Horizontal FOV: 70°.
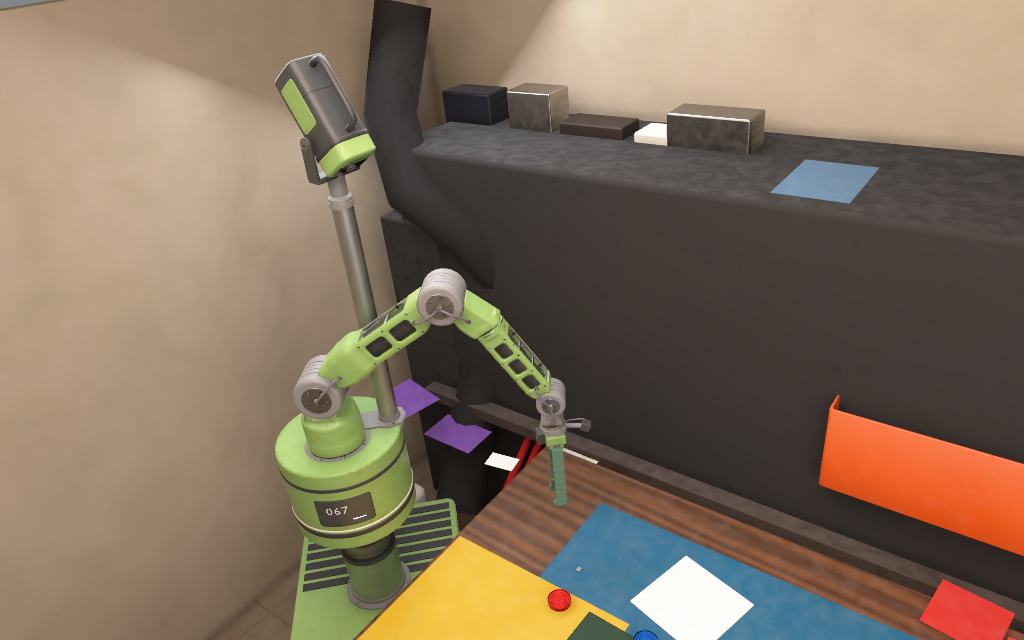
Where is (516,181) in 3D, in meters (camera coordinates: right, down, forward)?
(0.014, -0.423, 2.255)

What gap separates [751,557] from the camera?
1997 mm

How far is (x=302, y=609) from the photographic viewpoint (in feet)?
7.359

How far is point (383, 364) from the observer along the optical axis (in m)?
1.927

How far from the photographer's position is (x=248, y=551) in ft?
9.377

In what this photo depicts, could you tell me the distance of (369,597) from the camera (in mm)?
2212

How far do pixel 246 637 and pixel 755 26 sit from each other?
9.076 feet

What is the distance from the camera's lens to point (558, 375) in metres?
2.542

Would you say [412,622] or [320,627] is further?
[320,627]

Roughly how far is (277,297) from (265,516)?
880 millimetres

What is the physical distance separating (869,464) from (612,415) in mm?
824

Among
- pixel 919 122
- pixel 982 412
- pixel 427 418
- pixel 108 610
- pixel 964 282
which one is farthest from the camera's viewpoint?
pixel 427 418

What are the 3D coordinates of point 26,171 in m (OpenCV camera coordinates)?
(-1.279, -0.391, 1.945)

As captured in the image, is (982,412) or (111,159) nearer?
(982,412)

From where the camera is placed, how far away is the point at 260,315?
104.14 inches

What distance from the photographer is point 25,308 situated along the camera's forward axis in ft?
6.628

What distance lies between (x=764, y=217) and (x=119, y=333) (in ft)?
6.203

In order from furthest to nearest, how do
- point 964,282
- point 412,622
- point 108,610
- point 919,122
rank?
point 108,610 > point 919,122 > point 412,622 > point 964,282

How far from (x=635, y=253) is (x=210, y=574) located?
1961 millimetres

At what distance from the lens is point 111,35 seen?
2033 millimetres

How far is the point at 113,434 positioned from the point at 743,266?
1.953 meters

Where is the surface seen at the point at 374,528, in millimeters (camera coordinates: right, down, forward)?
(-367, 557, 1971)

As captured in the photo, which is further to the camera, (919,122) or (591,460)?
(591,460)
